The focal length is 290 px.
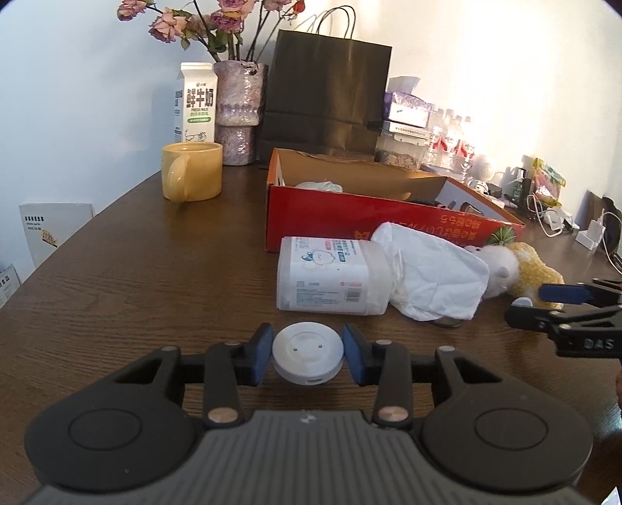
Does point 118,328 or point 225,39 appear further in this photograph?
point 225,39

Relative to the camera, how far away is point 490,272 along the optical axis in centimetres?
24.2

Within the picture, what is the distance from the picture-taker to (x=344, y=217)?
27.7cm

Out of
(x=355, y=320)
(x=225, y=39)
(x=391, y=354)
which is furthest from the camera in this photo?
(x=225, y=39)

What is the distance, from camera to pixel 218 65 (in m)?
0.49

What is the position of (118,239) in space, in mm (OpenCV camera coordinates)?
(-217, -22, 278)

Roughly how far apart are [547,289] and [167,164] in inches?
19.34

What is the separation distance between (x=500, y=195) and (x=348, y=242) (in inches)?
30.87

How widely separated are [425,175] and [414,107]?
0.615 feet

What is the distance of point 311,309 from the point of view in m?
0.21

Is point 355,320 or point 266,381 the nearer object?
point 266,381

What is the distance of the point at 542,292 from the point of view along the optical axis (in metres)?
0.22

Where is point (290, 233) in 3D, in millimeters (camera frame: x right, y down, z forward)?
(-18, -25, 282)

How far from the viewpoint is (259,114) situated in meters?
0.57

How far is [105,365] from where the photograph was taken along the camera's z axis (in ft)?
0.47

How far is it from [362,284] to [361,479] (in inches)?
6.50

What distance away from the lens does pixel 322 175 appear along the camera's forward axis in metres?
0.48

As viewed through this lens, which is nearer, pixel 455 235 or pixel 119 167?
pixel 455 235

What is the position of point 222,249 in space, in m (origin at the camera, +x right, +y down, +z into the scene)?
(-0.089, -0.009, 0.289)

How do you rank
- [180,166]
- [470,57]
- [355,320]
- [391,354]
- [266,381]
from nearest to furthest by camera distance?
[391,354] < [266,381] < [355,320] < [180,166] < [470,57]

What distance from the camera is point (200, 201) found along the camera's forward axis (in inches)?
15.76

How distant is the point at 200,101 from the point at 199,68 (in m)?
0.08

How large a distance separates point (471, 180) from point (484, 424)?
2.815 feet
